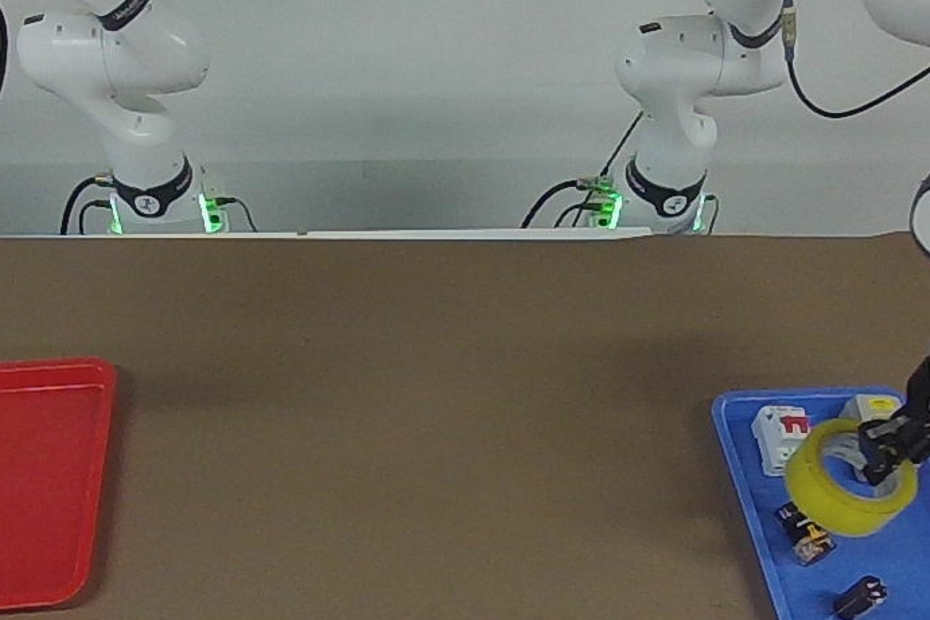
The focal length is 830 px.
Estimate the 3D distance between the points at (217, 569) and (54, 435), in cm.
28.6
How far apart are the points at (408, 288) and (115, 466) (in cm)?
46.8
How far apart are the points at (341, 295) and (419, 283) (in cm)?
11.6
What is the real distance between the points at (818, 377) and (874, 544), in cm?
24.2
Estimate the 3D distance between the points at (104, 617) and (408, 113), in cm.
127.7
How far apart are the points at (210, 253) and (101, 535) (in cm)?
47.2
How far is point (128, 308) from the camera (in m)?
1.16
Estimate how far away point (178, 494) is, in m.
0.99
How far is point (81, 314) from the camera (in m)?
1.15
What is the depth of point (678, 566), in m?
0.94
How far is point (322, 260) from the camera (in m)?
1.22
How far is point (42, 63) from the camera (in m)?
1.08
